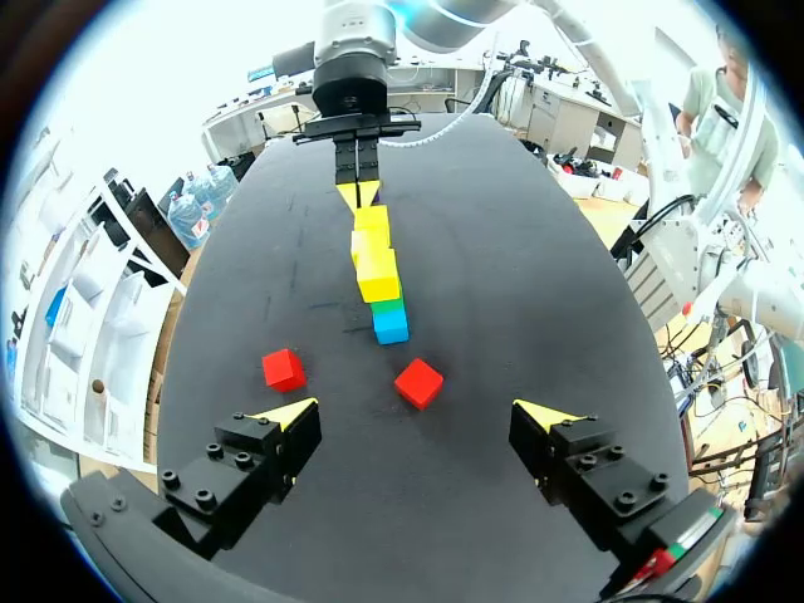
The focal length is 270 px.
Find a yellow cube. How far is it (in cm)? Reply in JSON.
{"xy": [378, 277], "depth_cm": 19.6}
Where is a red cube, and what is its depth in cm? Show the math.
Location: (420, 383)
Opposite edges: (404, 371), (435, 396)
Apparent span = sqrt((435 - 404)**2 + (396 - 371)**2) = 40 px
Physical span ~ 3.4 cm
Depth = focal length * physical span / apparent span = 270 * 3.4 / 40 = 22.9 cm
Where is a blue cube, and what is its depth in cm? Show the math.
Location: (390, 323)
Opposite edges: (374, 329), (406, 325)
Apparent span = sqrt((406 - 374)**2 + (329 - 325)**2) = 32 px
Physical span ~ 3.0 cm
Depth = focal length * physical span / apparent span = 270 * 3.0 / 32 = 25.3 cm
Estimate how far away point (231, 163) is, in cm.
182.7
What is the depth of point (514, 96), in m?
1.788
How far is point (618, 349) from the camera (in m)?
0.246
